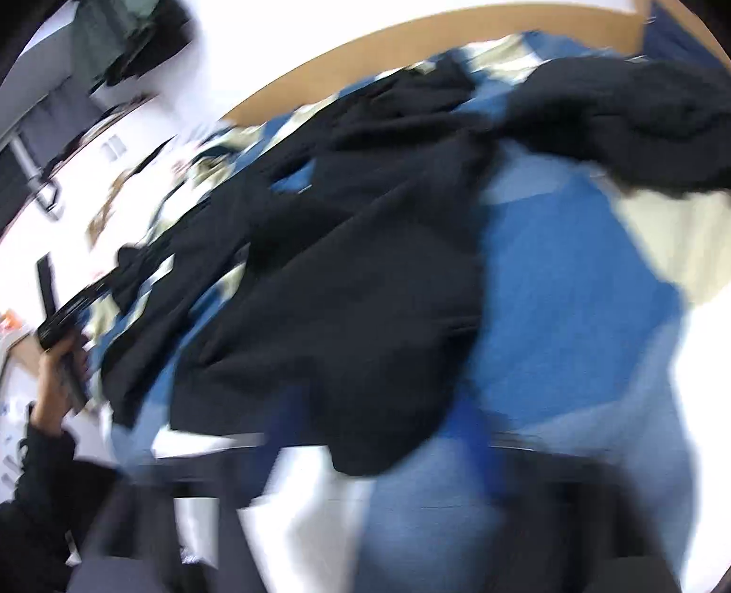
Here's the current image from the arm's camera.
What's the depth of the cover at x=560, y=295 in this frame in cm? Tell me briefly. 13.1 cm.
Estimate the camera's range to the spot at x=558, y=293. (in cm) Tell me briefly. Close to 13.2 cm.
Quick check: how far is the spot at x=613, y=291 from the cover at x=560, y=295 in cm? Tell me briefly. roughly 3.3 cm
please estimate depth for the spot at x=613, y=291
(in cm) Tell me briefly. 11.5 cm, roughly.
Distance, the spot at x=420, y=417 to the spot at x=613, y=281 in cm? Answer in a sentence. The distance is about 12.9 cm.
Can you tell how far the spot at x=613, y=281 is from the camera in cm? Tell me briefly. 11.8 cm or so.
